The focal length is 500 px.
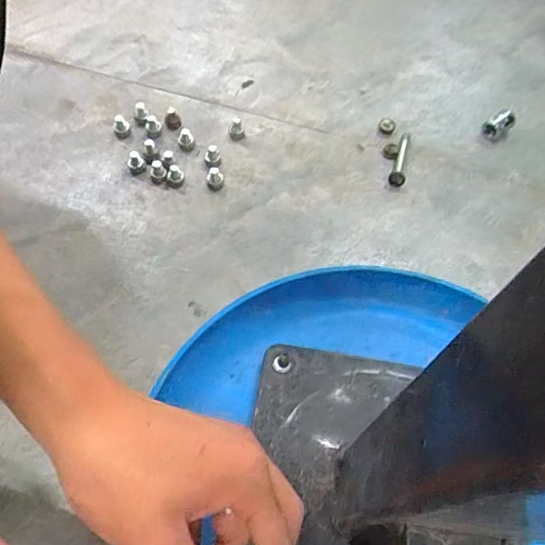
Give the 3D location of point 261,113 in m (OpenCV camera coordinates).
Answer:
(-0.011, -0.149, 0.474)

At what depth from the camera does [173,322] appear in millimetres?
366

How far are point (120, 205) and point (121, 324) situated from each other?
0.356 ft

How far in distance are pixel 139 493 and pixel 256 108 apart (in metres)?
0.369

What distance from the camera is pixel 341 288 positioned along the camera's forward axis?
1.179 feet

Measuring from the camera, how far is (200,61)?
51.3cm

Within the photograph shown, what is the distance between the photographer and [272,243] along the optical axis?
40.2 cm

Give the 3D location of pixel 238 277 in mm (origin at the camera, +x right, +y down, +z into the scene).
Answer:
(-26, 4, 385)

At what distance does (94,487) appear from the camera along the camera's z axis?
0.663 feet

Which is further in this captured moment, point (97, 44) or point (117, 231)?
point (97, 44)

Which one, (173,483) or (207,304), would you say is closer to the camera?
(173,483)

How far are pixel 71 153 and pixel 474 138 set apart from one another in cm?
36.6

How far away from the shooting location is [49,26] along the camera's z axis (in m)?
0.533

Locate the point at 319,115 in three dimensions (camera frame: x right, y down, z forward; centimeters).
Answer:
(4.4, -14.9, 47.7)

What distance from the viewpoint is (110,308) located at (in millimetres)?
371

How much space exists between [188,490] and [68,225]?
0.266 meters

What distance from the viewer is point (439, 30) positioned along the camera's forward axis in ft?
1.801

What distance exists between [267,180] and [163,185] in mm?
89

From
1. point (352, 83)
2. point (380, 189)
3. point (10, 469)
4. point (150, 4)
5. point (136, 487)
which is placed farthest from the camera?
point (150, 4)

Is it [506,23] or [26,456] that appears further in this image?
[506,23]

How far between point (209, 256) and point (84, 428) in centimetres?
20.4

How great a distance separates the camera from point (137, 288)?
0.378 meters

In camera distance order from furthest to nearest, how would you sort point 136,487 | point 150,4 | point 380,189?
1. point 150,4
2. point 380,189
3. point 136,487
